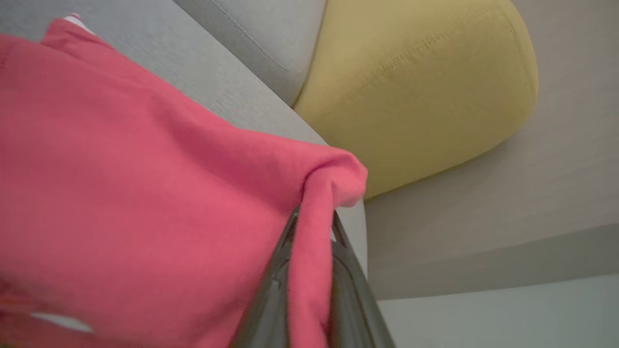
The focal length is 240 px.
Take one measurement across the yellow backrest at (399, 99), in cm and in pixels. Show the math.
True span ≈ 44.8 cm
Endpoints: (296, 99), (537, 99)
Span in the image = 537 - 296 = 241 px
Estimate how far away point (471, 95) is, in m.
0.38
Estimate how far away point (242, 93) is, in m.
0.31
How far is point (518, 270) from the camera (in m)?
0.42
